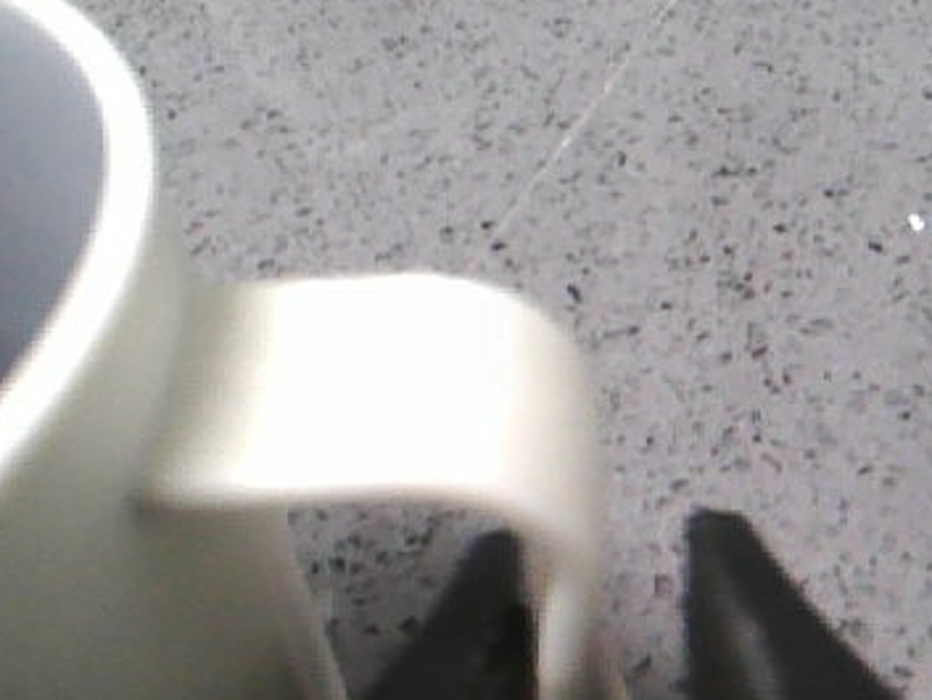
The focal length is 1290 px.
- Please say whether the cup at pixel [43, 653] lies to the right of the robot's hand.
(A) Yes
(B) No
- (B) No
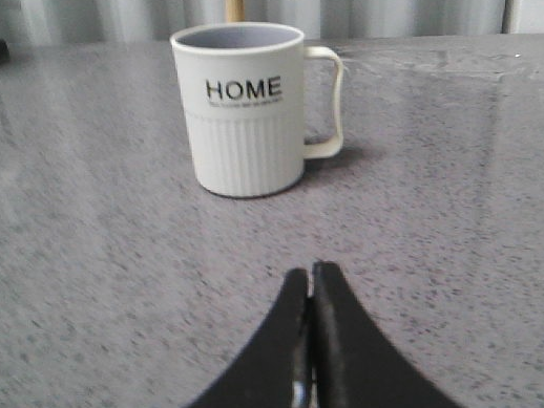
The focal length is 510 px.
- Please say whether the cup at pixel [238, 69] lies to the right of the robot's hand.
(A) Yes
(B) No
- (B) No
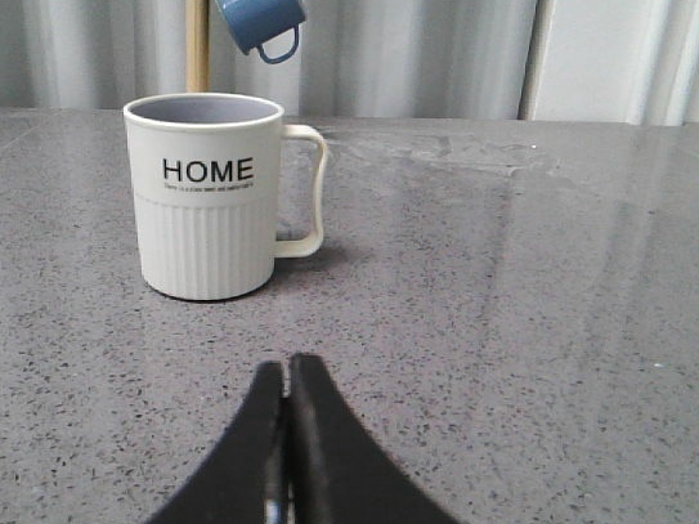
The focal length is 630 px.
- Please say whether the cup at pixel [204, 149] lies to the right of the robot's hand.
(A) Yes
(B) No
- (B) No
